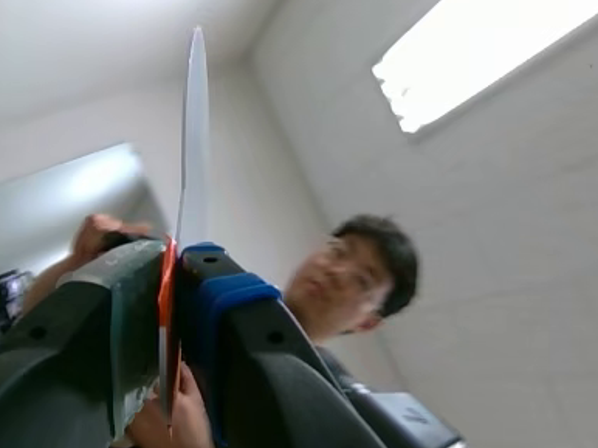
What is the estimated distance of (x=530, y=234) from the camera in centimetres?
184.6

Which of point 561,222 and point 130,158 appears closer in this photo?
point 561,222

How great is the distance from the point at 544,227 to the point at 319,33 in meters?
1.07

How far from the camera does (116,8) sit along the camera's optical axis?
1.94 meters

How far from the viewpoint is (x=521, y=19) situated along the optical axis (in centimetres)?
159.5

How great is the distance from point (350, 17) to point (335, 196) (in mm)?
767

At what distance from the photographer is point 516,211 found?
185.6cm

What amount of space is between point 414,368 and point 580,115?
136.4cm

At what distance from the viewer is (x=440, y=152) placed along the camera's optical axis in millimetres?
2018

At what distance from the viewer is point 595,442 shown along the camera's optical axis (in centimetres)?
193.3

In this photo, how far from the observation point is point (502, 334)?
2.10 m

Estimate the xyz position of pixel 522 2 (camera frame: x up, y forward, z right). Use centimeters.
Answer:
(54.6, 157.5, 54.7)

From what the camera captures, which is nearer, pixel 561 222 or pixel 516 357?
pixel 561 222

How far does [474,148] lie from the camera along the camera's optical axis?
1.89 metres

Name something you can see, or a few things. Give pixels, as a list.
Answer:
- white paddle (195,143)

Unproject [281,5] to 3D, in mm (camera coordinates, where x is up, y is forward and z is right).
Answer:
(860, 2422, -75)

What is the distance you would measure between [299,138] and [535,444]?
1490 millimetres
